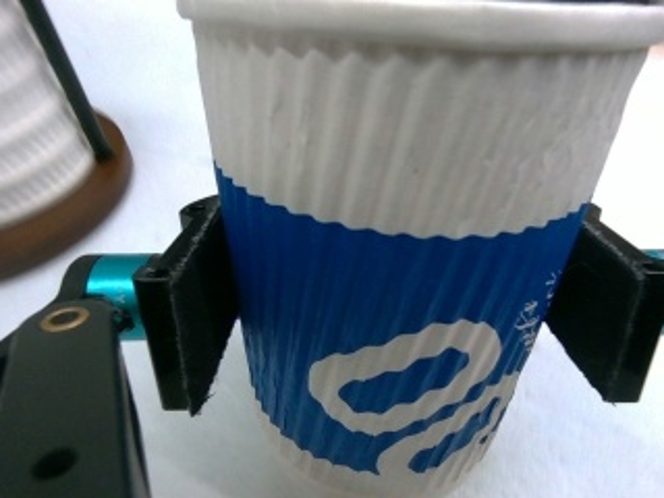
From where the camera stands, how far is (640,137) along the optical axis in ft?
0.711

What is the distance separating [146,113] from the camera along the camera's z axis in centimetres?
23.4

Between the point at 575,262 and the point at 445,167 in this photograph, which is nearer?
the point at 445,167

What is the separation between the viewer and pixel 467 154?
5.2 centimetres

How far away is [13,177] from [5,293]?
41 mm

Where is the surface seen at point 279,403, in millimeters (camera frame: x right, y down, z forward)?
(-10, 30, 88)

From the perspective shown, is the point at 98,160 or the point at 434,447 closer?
the point at 434,447

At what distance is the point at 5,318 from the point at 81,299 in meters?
0.112

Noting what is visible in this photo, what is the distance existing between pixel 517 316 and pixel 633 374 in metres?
0.027

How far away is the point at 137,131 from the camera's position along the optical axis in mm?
224

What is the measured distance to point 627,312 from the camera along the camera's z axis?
0.073 meters

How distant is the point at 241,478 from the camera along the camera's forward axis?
122mm

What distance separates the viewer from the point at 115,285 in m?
0.074

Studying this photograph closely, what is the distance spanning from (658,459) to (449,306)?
0.106m

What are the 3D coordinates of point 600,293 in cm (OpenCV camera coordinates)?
(4.9, 0.8, 8.0)

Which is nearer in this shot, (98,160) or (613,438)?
(613,438)

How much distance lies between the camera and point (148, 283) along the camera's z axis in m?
0.068

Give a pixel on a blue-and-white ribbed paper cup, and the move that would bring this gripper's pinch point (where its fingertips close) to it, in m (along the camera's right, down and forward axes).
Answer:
(407, 156), offset (-0.004, -0.017, -0.059)
